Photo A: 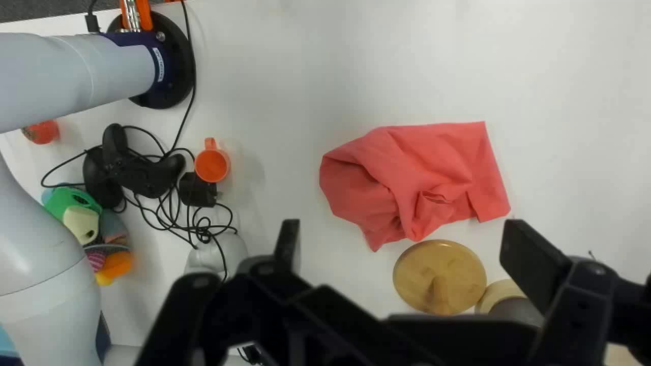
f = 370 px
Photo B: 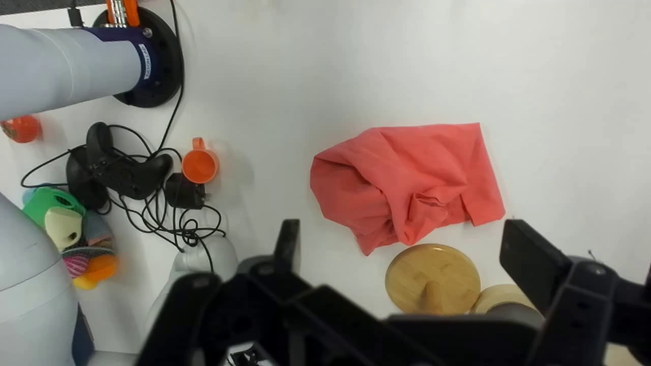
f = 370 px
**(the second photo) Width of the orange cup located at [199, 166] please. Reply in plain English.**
Approximately 6.0 centimeters.

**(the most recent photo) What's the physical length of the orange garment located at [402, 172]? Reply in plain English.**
around 26.5 centimeters

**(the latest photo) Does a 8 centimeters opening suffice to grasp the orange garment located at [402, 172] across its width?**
No.

